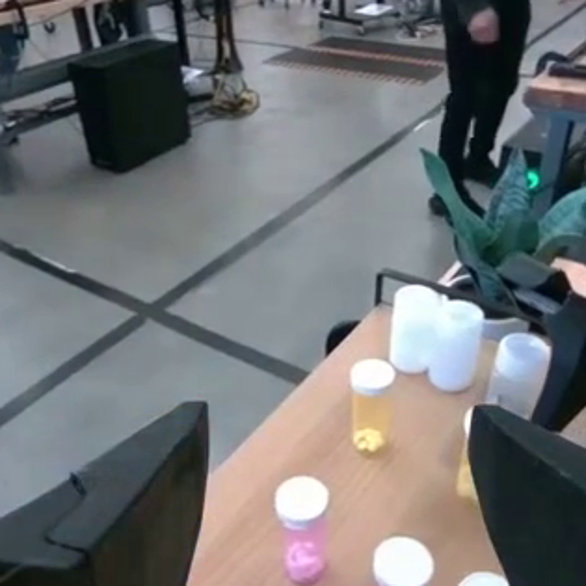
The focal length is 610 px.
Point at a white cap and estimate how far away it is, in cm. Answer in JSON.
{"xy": [400, 555], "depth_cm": 27.1}
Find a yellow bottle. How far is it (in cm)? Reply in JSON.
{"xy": [372, 372], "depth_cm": 37.1}
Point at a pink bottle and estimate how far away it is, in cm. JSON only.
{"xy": [302, 493], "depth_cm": 29.9}
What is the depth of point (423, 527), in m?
0.349
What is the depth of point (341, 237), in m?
2.707
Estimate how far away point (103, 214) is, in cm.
297.5
